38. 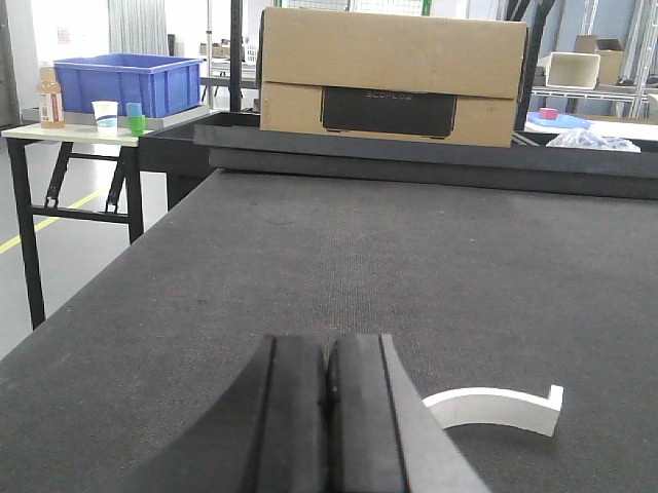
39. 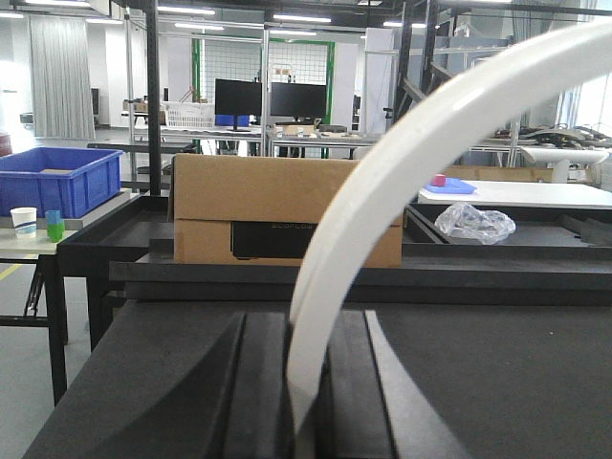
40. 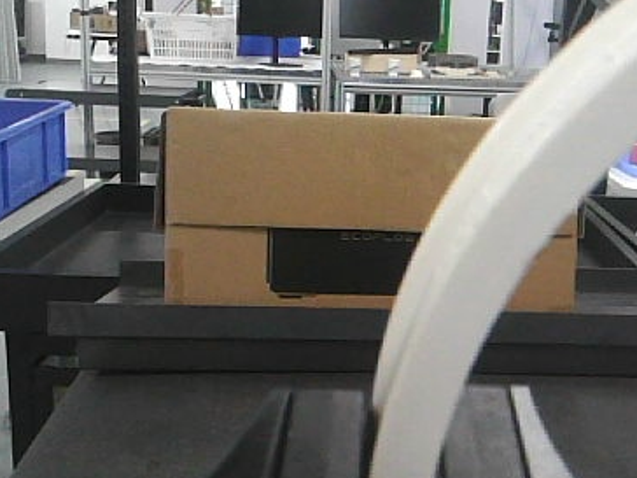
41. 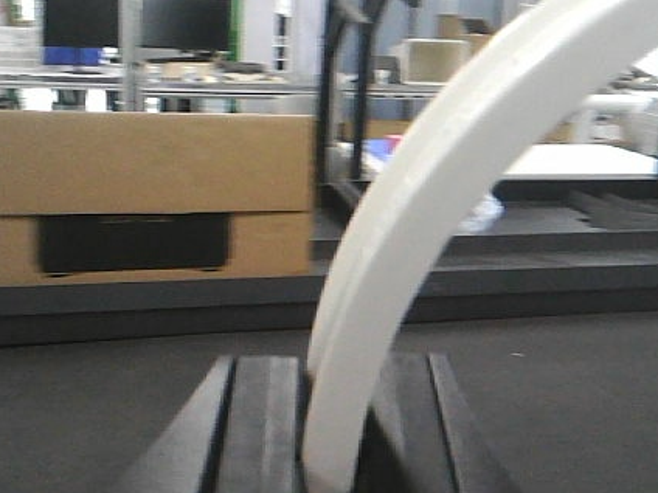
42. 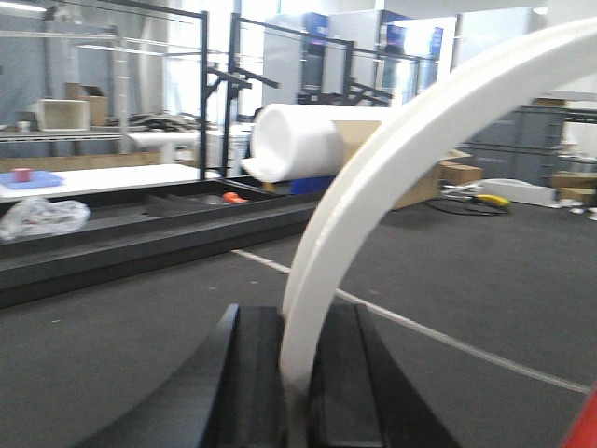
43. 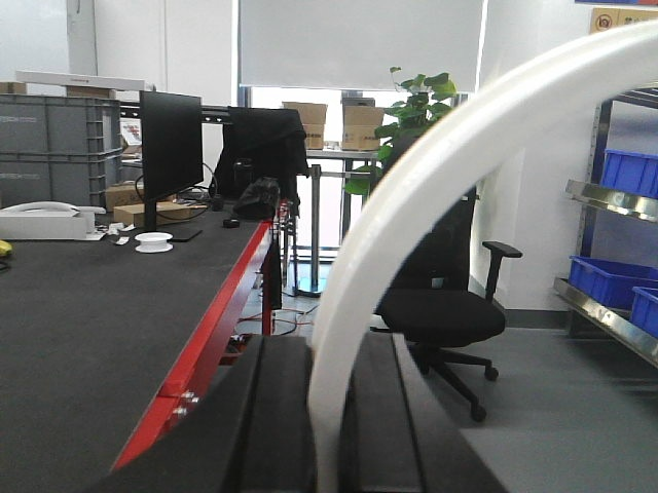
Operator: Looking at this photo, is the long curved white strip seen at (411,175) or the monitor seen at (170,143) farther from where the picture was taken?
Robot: The monitor
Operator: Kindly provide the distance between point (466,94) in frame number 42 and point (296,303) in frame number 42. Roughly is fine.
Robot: 53 millimetres
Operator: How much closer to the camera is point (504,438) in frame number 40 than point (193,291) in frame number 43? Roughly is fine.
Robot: 1048 millimetres
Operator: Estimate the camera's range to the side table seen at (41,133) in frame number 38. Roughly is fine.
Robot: 1363 millimetres
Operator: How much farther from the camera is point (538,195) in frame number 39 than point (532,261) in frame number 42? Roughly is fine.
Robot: 993 millimetres
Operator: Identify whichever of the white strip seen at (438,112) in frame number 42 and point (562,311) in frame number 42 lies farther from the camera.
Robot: Point (562,311) in frame number 42
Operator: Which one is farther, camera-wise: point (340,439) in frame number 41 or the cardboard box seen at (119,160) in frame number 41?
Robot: The cardboard box seen at (119,160) in frame number 41
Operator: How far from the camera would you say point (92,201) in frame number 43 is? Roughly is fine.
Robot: 1908 millimetres
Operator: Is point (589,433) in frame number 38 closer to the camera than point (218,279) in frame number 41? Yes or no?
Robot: Yes
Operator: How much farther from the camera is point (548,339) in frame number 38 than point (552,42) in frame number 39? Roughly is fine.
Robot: 365 millimetres
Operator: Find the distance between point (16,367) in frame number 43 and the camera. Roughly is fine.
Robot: 793 millimetres
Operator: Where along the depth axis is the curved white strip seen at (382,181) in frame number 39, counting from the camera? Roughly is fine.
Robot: 74 millimetres
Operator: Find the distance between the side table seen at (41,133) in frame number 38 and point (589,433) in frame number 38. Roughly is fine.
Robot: 1427 millimetres
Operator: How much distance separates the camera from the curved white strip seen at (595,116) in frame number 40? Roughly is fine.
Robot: 73 millimetres
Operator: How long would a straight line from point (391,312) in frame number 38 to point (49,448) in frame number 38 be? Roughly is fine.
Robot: 286 millimetres
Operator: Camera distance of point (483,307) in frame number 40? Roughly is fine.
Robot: 79 millimetres
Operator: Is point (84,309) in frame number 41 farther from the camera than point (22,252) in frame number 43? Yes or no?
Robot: No
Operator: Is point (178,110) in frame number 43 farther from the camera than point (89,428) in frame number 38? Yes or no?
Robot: Yes
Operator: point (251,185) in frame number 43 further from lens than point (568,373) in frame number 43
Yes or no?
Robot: No
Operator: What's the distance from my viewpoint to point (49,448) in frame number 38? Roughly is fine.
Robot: 300 millimetres
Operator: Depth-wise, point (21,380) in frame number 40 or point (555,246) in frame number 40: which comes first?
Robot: Point (555,246) in frame number 40
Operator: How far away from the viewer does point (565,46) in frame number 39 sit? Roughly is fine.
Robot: 73 millimetres
